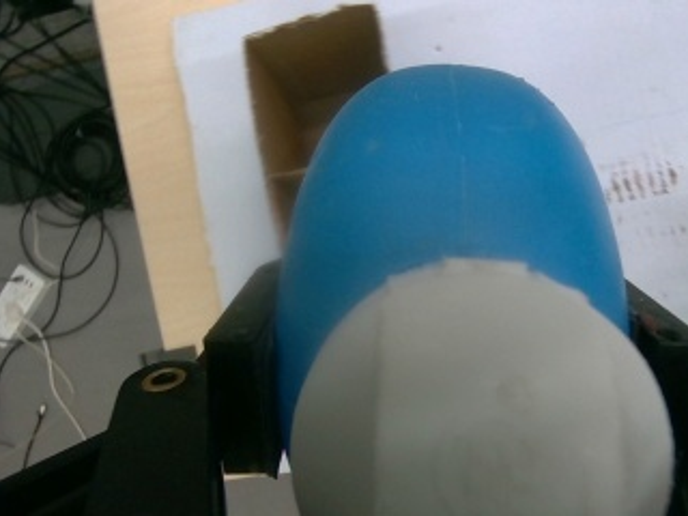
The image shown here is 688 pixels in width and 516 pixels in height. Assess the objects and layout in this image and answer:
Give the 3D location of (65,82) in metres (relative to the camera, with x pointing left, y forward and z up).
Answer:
(0.701, 1.241, 0.444)

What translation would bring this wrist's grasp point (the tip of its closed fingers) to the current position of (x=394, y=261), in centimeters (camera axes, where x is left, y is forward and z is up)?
(1.2, -4.4, 0.7)

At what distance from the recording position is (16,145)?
4.181 feet

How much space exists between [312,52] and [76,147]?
1090mm

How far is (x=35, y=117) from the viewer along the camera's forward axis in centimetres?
125.9

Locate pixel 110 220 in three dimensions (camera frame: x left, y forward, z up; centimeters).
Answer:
(60.1, 126.4, 9.7)

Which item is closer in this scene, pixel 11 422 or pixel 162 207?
pixel 162 207

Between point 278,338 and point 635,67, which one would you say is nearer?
point 278,338

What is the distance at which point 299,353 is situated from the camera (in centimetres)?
7.7

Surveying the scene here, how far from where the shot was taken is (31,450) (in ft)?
4.424

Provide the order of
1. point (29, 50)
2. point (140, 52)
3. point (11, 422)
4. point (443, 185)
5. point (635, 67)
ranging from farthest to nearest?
point (11, 422), point (29, 50), point (140, 52), point (635, 67), point (443, 185)

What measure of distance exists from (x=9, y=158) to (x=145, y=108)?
3.229 ft

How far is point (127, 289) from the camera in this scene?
1272mm

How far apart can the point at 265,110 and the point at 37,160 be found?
1.169 meters

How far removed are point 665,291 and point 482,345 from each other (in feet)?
1.626

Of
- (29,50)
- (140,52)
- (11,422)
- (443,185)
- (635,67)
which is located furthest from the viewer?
(11,422)

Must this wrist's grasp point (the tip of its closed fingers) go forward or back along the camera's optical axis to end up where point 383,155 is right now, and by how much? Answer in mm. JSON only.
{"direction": "back", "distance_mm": 36}

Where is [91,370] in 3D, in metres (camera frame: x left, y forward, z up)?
(0.670, 1.303, -0.302)

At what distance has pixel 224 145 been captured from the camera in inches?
20.23

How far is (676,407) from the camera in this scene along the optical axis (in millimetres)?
71

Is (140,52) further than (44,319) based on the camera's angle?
No

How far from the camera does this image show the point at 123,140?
548 mm

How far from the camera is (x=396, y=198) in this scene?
0.237 ft

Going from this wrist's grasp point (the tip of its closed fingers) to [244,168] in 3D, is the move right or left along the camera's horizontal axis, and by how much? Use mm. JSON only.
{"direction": "left", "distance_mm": 125}

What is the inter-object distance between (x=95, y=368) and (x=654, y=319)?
56.86 inches

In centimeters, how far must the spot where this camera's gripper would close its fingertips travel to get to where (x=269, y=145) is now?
26.8

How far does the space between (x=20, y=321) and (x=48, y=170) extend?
415 mm
